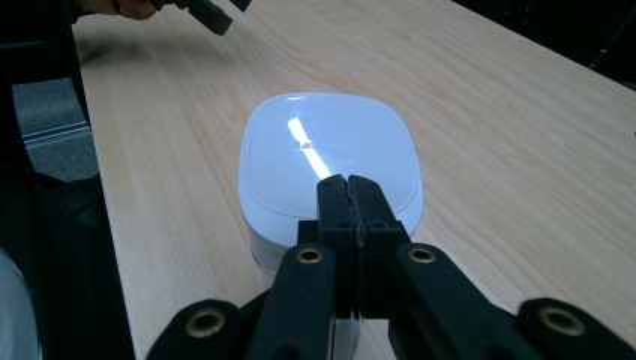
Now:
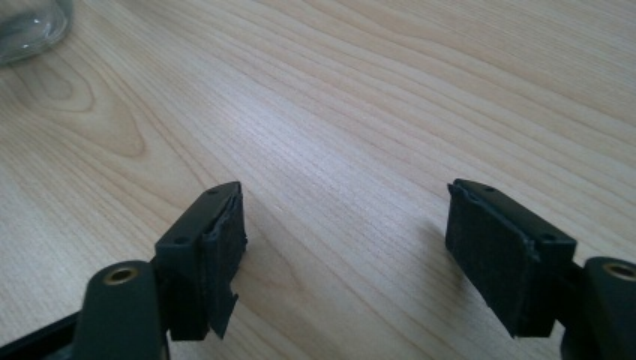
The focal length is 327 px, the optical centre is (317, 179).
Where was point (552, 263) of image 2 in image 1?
on the gripper
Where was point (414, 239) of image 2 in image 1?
out of view
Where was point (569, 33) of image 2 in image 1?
out of view
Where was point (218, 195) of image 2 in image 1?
on the gripper
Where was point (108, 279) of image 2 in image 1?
on the gripper
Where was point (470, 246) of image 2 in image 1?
on the gripper
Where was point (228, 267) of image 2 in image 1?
on the gripper
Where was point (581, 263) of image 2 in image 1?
on the gripper
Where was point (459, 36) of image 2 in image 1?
out of view
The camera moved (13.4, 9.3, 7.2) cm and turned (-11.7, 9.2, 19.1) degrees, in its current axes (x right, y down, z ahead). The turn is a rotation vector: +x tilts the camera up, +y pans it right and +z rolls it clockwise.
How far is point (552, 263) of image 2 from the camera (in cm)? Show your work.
Same point in image 1: it moves with the camera, so can't triangulate
Depth by eye ≈ 6.0 cm
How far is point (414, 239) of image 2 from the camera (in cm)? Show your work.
Same point in image 1: out of view, so can't triangulate
Depth by eye ≈ 11.0 cm
